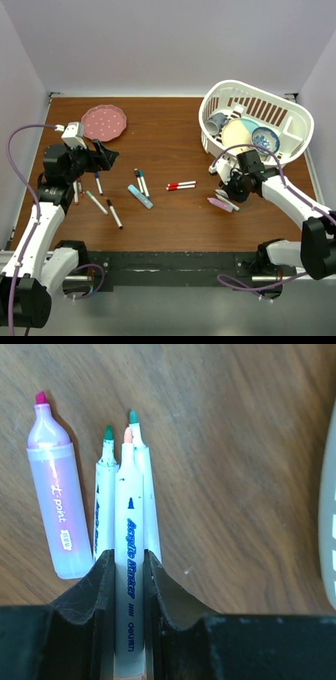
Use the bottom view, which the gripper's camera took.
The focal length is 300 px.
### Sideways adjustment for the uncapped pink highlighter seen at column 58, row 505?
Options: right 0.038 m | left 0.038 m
left 0.038 m

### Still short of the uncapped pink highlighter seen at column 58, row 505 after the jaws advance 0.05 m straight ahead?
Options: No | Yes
No

